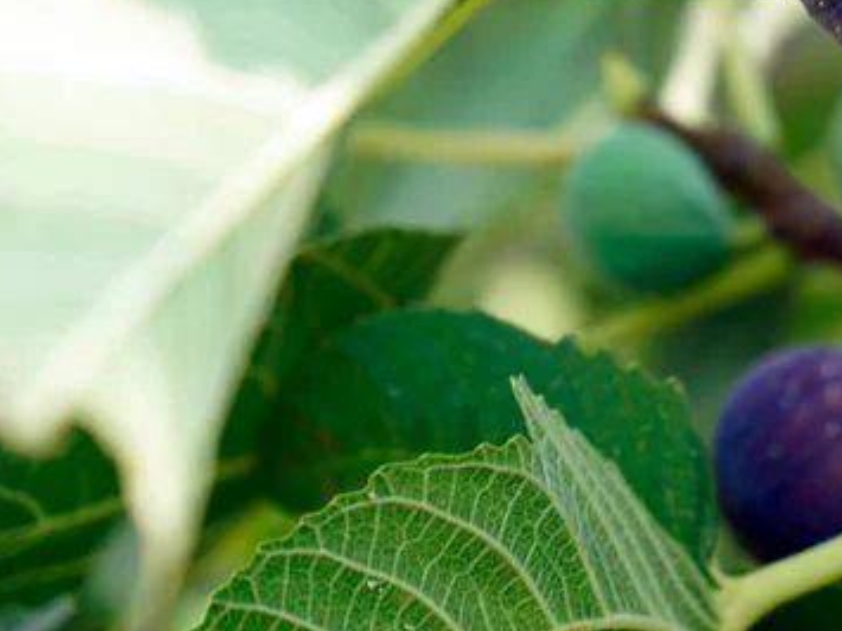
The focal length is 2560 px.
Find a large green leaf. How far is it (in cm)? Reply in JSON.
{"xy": [475, 406], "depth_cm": 42.5}
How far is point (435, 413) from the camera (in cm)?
43.1
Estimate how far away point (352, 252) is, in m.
0.46
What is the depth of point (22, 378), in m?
0.30
